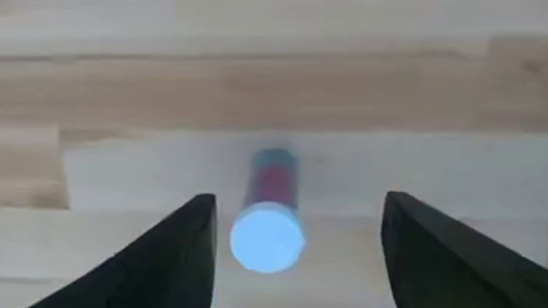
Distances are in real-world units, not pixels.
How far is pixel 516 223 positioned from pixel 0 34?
26.2cm

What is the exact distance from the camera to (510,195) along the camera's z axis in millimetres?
245

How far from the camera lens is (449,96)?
0.227 m

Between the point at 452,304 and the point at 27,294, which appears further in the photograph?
the point at 27,294

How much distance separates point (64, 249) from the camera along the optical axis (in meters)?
0.267

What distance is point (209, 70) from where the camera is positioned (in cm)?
22.6

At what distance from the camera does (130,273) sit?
69 millimetres

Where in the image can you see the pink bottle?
(268, 228)

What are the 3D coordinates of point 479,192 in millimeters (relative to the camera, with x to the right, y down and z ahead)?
(98, 18, 245)

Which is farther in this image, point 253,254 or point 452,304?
point 253,254

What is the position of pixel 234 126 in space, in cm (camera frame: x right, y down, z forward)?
(-1.9, -1.3, 23.6)

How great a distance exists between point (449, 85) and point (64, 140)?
0.184m

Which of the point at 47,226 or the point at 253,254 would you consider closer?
the point at 253,254

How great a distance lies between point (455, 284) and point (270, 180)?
0.139 meters

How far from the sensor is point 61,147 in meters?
0.244

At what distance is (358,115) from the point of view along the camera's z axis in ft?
0.760

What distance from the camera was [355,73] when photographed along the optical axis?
0.224m

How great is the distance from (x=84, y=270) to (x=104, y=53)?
12.1 centimetres
